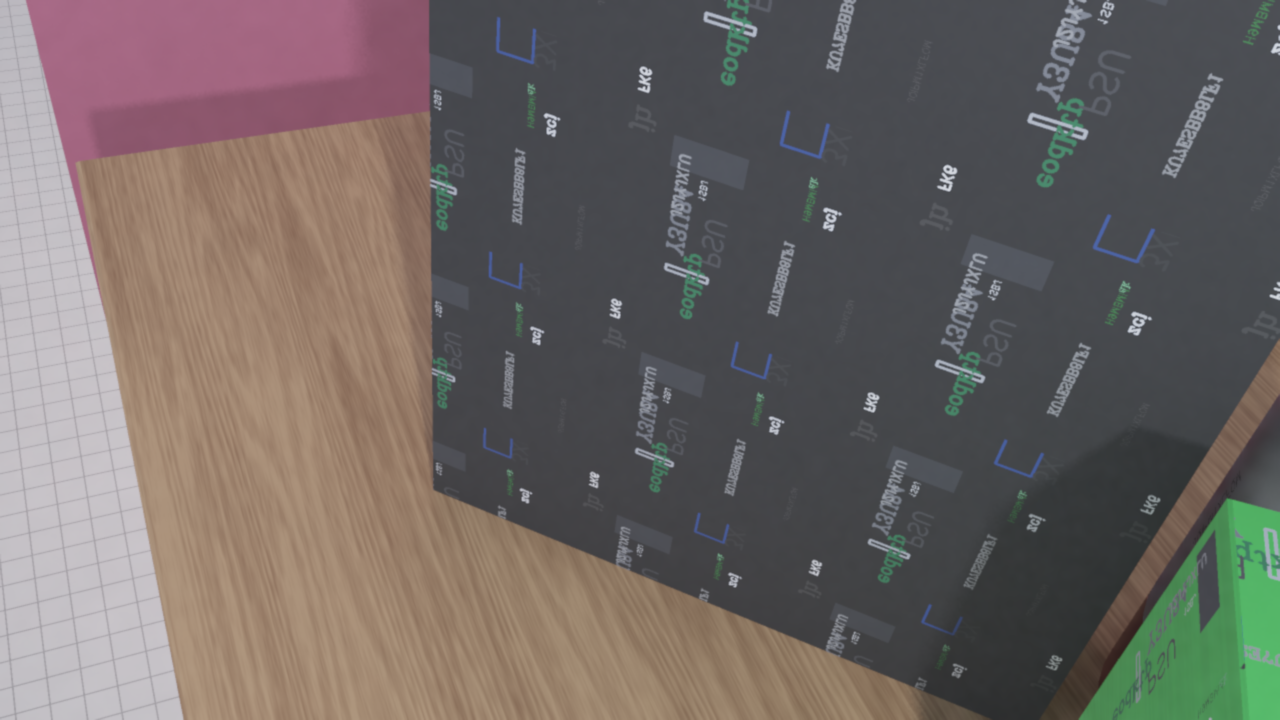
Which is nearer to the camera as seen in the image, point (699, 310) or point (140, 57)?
point (699, 310)

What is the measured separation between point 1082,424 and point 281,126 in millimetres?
618

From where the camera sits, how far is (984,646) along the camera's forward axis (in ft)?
1.32

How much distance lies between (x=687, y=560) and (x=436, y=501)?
9.4cm

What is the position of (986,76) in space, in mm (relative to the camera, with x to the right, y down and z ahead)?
(75, -61, 283)

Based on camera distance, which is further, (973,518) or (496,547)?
(496,547)

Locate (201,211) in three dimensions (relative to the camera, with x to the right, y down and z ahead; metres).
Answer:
(-0.187, -0.063, 0.559)

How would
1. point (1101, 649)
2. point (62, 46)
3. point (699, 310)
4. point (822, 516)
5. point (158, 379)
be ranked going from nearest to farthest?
1. point (699, 310)
2. point (822, 516)
3. point (1101, 649)
4. point (158, 379)
5. point (62, 46)

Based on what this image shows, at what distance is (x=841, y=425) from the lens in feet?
1.20

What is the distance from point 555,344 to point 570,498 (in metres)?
0.07

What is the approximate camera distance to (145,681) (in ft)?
4.35

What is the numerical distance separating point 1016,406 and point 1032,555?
55 mm

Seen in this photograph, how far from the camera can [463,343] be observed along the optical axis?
408 millimetres

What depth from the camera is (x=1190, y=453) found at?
1.066 ft

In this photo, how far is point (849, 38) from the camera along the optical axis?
0.29m

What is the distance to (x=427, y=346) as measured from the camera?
0.52 meters

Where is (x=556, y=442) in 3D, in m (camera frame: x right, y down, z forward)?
(-0.027, 0.027, 0.421)

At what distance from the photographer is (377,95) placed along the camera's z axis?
2.739 feet

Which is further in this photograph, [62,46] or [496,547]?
[62,46]

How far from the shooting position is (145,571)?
4.653 ft

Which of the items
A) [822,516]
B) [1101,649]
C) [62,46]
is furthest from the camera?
[62,46]

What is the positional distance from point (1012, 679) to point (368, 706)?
0.656ft

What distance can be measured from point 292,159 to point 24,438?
1.11 meters
